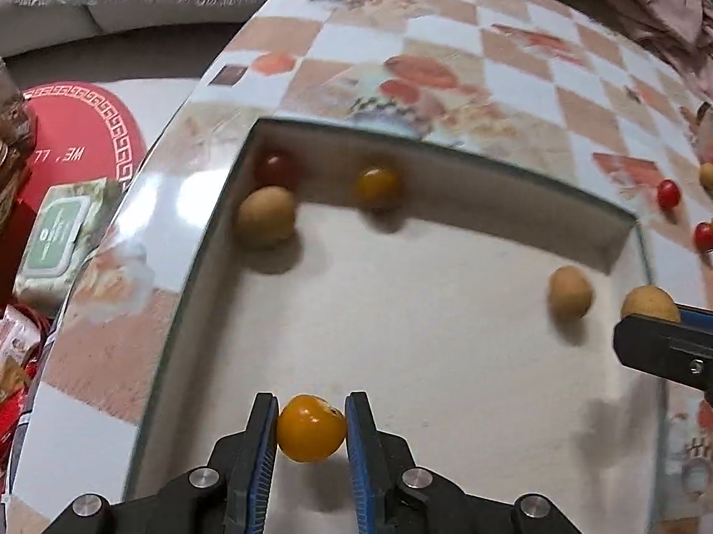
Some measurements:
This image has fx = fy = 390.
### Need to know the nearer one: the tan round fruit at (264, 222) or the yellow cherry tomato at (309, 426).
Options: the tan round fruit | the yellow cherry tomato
the yellow cherry tomato

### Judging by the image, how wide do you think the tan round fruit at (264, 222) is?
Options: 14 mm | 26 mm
26 mm

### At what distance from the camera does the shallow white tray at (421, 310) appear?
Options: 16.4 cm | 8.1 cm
16.4 cm

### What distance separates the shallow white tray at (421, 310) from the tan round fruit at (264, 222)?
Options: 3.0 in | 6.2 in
3.0 in

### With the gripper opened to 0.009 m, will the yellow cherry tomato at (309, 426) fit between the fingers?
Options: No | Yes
No

